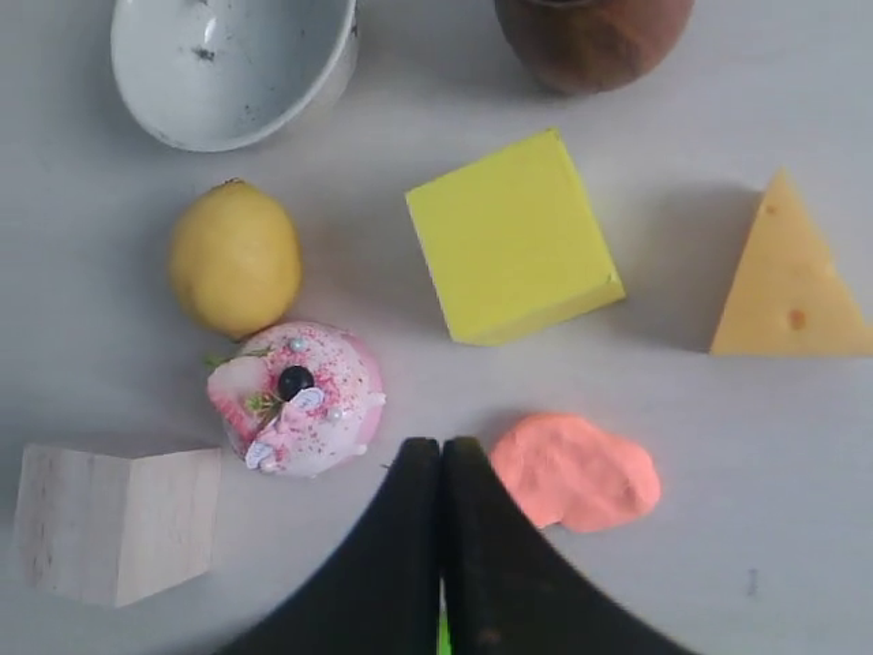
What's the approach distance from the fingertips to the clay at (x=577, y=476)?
12.6 cm
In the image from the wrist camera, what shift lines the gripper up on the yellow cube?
right: 2.9 cm, up: 0.6 cm
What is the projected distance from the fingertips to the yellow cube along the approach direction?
13.0 cm
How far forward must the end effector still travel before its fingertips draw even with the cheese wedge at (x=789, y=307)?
11.5 cm
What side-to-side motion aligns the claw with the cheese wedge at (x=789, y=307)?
right: 12.1 cm
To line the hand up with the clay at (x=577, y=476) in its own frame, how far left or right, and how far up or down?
right: 5.7 cm, down: 8.6 cm
